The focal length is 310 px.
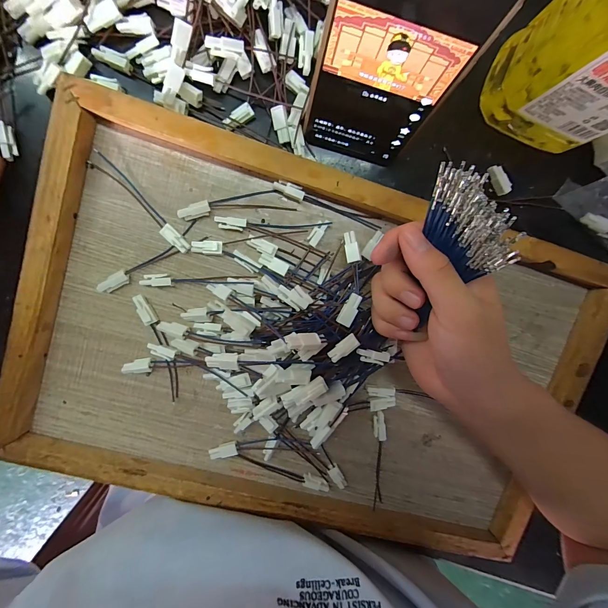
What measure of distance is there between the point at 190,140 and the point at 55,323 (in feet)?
0.609

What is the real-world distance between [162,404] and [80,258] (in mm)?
140

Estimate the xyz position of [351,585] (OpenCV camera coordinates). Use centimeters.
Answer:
(3.4, 19.8, 21.6)

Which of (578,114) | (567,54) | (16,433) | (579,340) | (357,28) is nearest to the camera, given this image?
(357,28)

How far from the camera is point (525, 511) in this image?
300 mm

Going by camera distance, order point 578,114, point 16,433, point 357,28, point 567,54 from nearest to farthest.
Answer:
point 357,28 → point 567,54 → point 578,114 → point 16,433

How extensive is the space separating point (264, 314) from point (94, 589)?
20.6 cm

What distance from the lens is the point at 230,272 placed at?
0.261 m

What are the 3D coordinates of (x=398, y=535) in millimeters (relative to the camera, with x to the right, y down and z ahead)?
(89, 217, 289)

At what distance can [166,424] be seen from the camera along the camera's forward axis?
275 millimetres

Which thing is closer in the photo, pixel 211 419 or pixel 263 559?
pixel 263 559

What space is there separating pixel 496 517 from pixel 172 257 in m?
0.406

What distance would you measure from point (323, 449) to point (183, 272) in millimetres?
203

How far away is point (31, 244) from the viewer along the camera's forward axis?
228mm

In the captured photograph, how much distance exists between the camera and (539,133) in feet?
0.847

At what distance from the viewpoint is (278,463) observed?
0.289 metres

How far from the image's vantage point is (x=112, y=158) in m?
0.239

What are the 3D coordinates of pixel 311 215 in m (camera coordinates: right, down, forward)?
(0.006, -0.075, 0.259)

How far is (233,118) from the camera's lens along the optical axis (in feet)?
0.781

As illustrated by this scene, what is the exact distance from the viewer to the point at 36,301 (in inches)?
9.22

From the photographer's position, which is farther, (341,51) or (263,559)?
(263,559)

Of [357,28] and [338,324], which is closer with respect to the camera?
[357,28]

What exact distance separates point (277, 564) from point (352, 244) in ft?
0.807
